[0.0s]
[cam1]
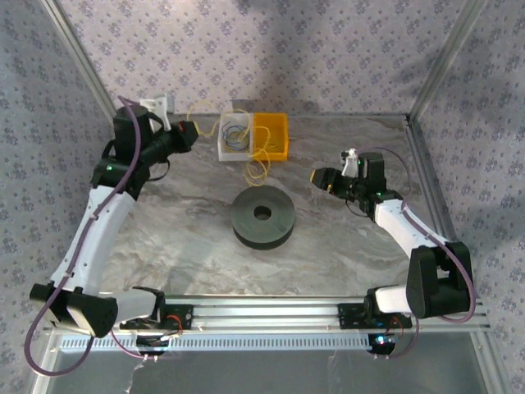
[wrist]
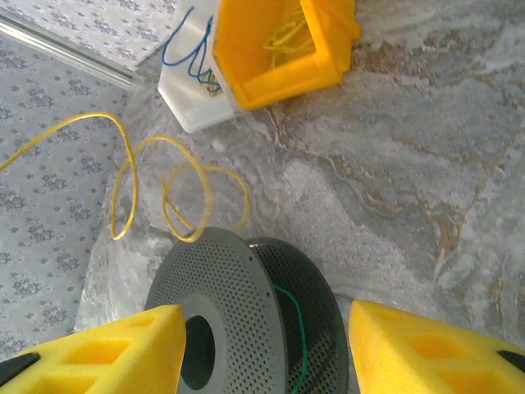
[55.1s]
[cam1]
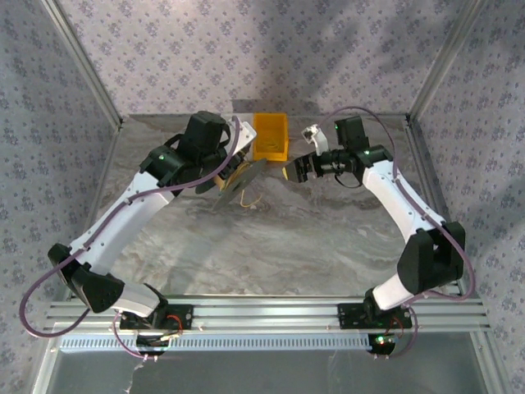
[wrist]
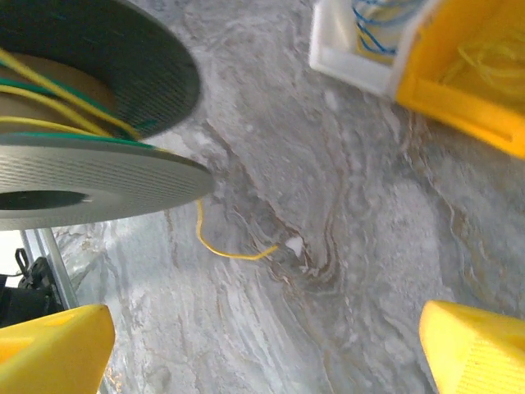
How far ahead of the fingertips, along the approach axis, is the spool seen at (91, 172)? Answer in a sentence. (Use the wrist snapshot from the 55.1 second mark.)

Depth-wise, along the approach, the spool seen at (91, 172) lies in front of the fingers by 5.6 centimeters.

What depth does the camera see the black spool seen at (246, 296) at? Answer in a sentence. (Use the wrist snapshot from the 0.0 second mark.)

The estimated depth of the black spool seen at (246, 296) from the camera is 22.1 centimeters.

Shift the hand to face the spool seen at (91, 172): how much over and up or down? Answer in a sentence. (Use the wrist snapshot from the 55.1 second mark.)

To center the spool seen at (91, 172) on the tool axis, the gripper moves 7.3 centimeters left and 2.4 centimeters up.

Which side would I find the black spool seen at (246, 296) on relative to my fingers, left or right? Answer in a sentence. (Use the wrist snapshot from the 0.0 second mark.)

Measured against the claw, the black spool seen at (246, 296) lies left.

